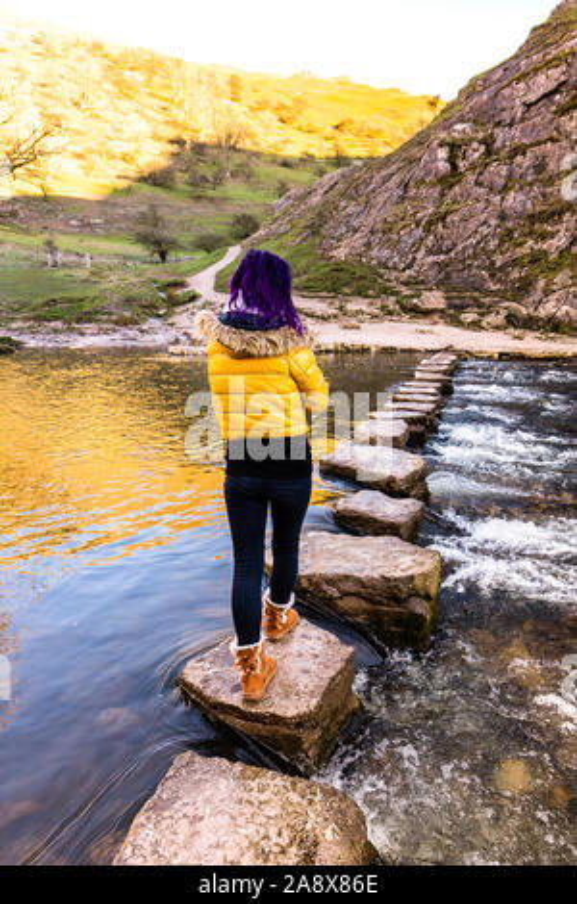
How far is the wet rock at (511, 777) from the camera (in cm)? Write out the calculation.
Endpoints: (513, 759), (513, 795)
Real size ≈ 19.2 cm
Size in the image = 795 - 759 = 36 px
Focal length ≈ 500 px
Distance from the camera = focal length * real size / size in the image = 500 * 19.2 / 36 = 266.7 cm
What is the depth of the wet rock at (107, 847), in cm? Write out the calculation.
Endpoints: (91, 863), (125, 835)
Real size ≈ 20.3 cm
Size in the image = sqrt((125 - 91)^2 + (863 - 835)^2) = 44 px
Distance from the camera = focal length * real size / size in the image = 500 * 20.3 / 44 = 230.7 cm
